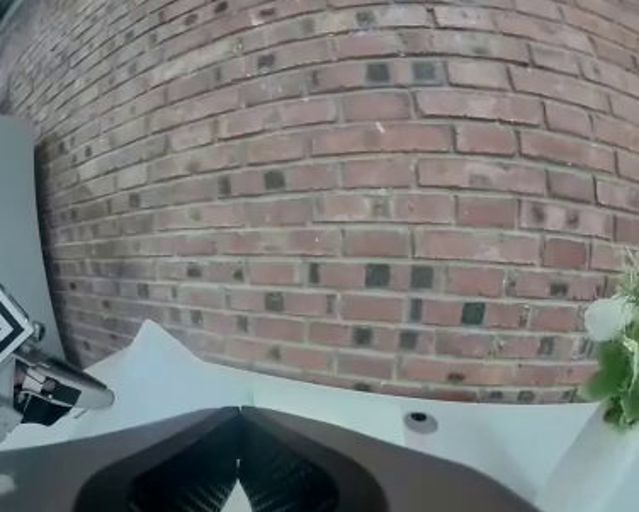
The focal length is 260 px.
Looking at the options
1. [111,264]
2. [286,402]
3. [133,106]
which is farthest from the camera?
[111,264]

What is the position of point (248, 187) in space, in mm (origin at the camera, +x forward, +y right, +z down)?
(473, -129, -132)

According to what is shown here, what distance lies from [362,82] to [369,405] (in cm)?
53.1

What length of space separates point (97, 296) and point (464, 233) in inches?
36.69

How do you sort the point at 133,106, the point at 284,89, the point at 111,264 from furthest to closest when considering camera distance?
1. the point at 111,264
2. the point at 133,106
3. the point at 284,89

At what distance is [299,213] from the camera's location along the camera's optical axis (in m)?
0.468

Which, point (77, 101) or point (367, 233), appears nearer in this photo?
point (367, 233)

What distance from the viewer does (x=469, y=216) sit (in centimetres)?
43.0

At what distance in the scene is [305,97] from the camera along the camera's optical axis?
0.438m

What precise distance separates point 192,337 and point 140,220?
32.1 cm

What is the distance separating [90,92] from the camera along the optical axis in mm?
492

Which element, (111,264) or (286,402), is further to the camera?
(111,264)

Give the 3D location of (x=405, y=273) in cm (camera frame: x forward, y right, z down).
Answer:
(45.6, 14.9, 2.7)

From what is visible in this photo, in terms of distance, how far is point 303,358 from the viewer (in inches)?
19.84

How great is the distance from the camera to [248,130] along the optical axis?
1.504 feet

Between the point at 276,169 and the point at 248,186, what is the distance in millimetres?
61

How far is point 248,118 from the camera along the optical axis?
45.5 cm

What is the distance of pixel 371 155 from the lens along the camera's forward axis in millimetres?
439

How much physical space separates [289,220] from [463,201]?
29.8 cm

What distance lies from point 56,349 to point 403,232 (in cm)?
108.4

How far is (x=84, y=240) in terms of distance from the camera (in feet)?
1.836

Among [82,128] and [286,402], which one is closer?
[286,402]

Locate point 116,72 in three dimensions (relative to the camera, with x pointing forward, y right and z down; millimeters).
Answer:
(475, -491, -519)
